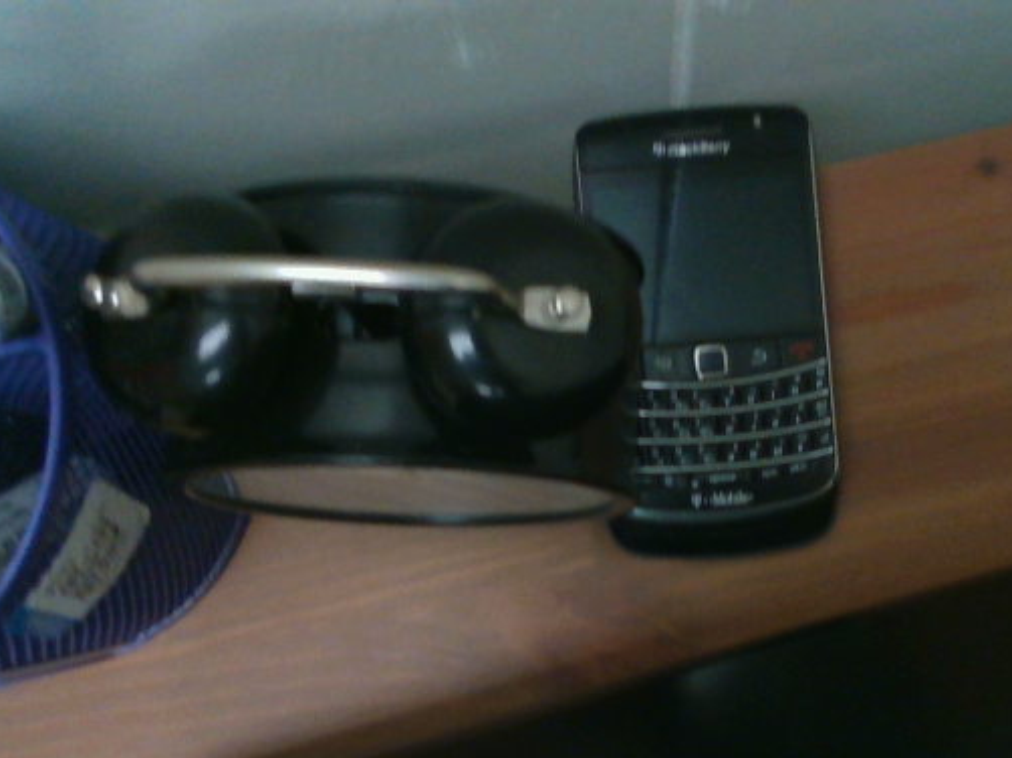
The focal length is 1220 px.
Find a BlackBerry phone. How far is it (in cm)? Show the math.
Position in the image: (706, 186)
Opposite edges: (689, 109), (726, 551)
Size in pixels = sqrt((726 - 689)^2 + (551 - 109)^2) = 444 px
Actual size ≈ 10.5 cm
Distance from the camera = focal length * actual size / size in pixels = 1220 * 10.5 / 444 = 28.9 cm
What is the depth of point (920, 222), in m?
0.301
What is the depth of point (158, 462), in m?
0.237
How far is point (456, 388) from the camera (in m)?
0.195
